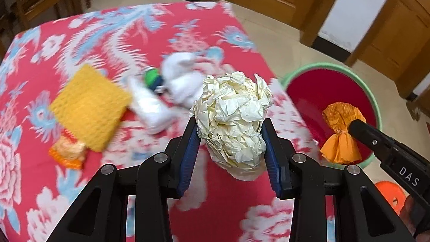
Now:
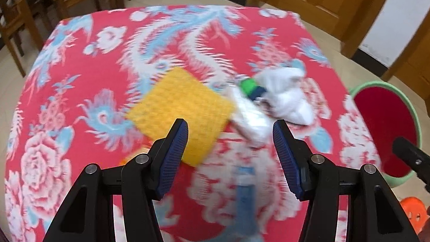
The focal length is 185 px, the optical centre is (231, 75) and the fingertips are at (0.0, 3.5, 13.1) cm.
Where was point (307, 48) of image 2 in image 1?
[230, 35]
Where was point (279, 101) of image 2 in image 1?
[174, 87]
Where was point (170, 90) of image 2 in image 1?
[78, 85]
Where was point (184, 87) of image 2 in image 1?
[89, 81]
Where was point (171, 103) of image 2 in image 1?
[79, 96]
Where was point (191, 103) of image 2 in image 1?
[93, 95]
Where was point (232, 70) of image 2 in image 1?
[144, 63]
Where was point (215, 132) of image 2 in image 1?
[112, 119]
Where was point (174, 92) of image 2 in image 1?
[81, 86]
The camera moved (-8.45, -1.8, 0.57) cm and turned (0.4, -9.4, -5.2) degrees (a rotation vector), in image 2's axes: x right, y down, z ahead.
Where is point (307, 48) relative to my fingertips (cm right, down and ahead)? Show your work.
Same point in image 1: (230, 35)
Lens distortion: too large to triangulate
Depth by eye ≈ 33.2 cm
Right of the camera ≈ 14.5 cm
Down from the camera ≈ -5.1 cm
Offset = (right, down, depth) - fingertips = (14.5, -5.1, 33.2) - (0.0, 3.5, 13.1) = (14.5, -8.6, 20.1) cm
Between the fingers? no
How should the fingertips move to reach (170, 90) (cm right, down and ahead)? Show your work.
Same point in image 1: (78, 85)
Lens distortion: too large to triangulate
Depth by eye ≈ 17.5 cm
Right of the camera ≈ -6.1 cm
Down from the camera ≈ 1.6 cm
Offset = (right, down, depth) - fingertips = (-6.1, 1.6, 17.5) - (0.0, 3.5, 13.1) = (-6.1, -1.9, 4.4) cm
Between the fingers? no
